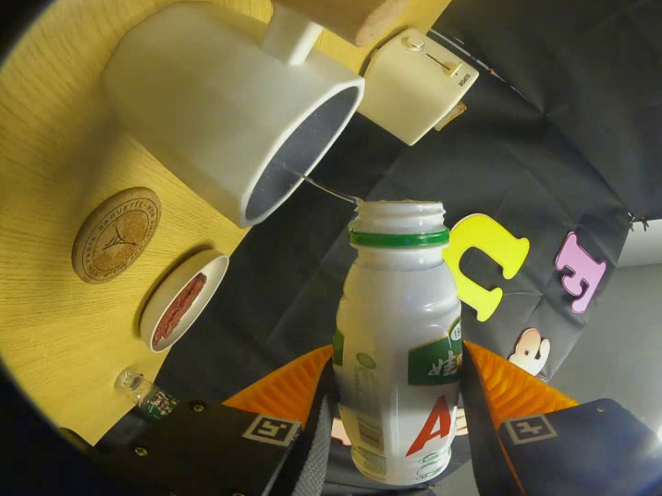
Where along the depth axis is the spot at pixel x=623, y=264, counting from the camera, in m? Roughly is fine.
Roughly 1.89m.
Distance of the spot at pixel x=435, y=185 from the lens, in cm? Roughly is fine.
I'd say 94cm.
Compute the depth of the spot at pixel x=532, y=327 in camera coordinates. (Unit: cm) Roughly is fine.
Roughly 98cm.
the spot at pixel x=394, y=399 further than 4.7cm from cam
yep
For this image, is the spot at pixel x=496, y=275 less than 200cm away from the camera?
yep
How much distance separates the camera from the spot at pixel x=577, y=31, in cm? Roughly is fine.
I'd say 49cm.
